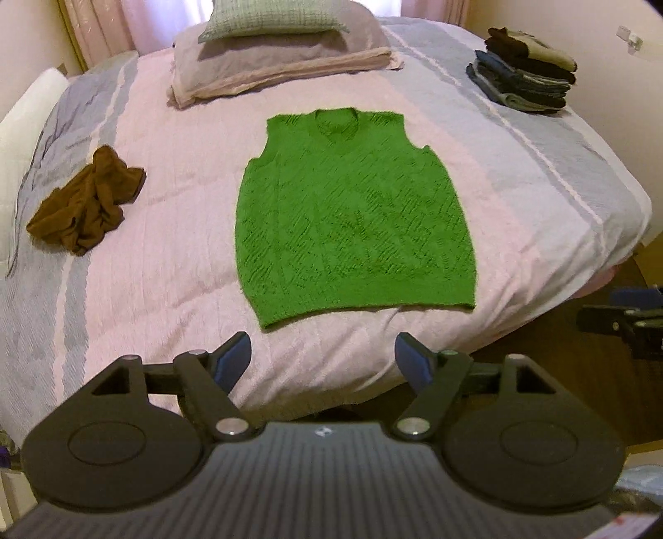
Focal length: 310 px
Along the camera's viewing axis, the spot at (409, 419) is 6.5 cm out.
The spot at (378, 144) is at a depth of 60.4 cm.
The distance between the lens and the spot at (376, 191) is 51.6 cm.
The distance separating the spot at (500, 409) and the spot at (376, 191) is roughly 48.4 cm.
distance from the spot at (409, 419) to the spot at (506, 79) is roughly 108.9 cm
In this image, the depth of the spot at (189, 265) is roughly 47.9 cm.
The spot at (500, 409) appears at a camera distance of 6.2 cm.
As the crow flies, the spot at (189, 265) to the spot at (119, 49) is 182.7 cm.
